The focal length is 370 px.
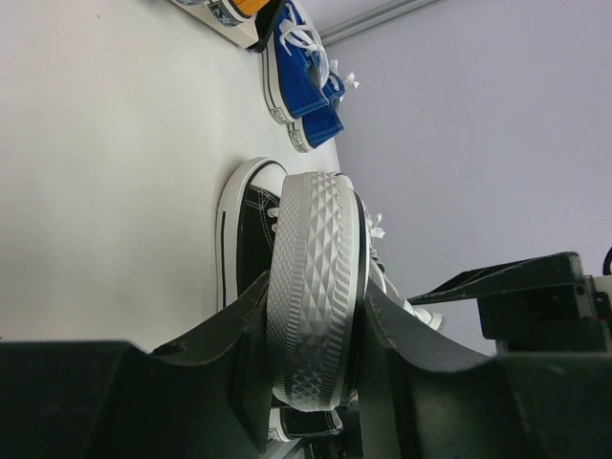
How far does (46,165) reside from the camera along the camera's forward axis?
21.6 centimetres

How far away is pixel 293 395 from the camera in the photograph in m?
0.109

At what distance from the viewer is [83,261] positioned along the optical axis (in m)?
0.226

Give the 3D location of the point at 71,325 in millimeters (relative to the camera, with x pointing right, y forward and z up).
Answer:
(-137, 211, -54)

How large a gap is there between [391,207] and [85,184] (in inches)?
25.50

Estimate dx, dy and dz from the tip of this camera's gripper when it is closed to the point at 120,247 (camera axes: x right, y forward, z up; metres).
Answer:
(-0.130, 0.103, 0.008)

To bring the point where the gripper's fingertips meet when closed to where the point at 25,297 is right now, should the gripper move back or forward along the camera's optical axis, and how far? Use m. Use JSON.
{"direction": "forward", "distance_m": 0.043}

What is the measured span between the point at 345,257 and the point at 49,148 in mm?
210

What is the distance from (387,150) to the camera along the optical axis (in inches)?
32.07

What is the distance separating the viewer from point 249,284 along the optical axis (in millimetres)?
331

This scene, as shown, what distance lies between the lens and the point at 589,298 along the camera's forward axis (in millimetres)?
245

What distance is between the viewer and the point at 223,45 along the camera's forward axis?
439mm

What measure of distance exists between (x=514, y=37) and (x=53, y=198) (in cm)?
83.7

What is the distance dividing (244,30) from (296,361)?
1.437 feet

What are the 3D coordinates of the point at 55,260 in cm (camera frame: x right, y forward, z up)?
(-14.5, 21.1, -1.7)

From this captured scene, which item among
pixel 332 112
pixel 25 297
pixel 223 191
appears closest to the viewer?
pixel 25 297

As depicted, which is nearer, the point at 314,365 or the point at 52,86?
the point at 314,365

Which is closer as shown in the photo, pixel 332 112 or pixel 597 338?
pixel 597 338

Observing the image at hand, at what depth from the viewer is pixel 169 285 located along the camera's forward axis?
286 mm

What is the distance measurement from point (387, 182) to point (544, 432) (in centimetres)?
80.3

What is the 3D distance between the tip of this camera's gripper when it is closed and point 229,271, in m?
0.203

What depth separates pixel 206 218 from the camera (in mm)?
344

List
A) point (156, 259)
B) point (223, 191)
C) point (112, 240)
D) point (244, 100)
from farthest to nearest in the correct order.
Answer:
point (244, 100) > point (223, 191) > point (156, 259) > point (112, 240)

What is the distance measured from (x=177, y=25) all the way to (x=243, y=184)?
0.554 feet

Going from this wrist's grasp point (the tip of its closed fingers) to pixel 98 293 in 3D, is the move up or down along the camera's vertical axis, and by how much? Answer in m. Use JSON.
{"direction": "down", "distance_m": 0.020}

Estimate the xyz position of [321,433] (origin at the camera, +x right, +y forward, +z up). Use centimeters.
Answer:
(1.0, 35.3, -19.4)

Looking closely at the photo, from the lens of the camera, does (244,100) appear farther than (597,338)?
Yes
